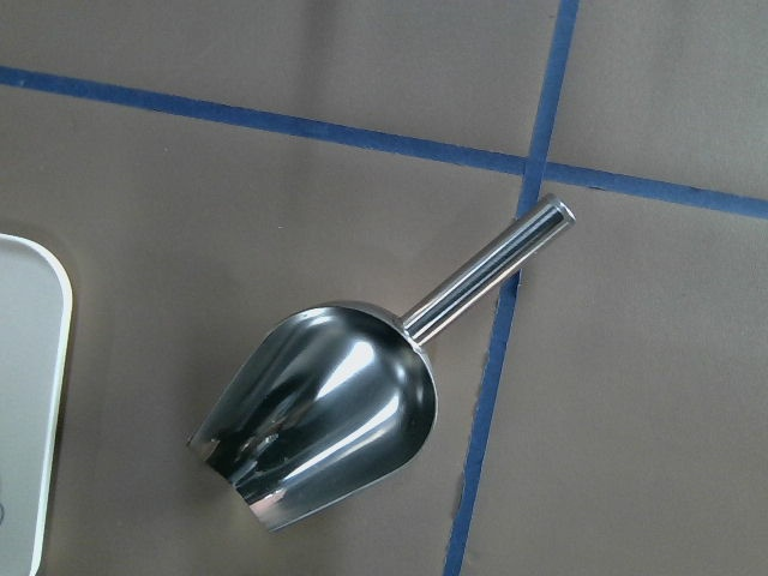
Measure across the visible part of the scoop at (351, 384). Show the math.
True size ≈ 23.5 cm
Opposite edges: (239, 492), (549, 196)
Size in pixels = √((549 − 239)² + (492 − 196)²) = 429 px
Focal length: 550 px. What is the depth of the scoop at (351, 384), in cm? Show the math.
Distance = focal length × true size / size in pixels = 550 × 23.5 / 429 = 30.1 cm
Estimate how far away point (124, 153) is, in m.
0.311
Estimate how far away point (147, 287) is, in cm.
32.0
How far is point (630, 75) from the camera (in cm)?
29.9
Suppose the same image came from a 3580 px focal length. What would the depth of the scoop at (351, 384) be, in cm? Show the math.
Distance = focal length × true size / size in pixels = 3580 × 23.5 / 429 = 196.1 cm
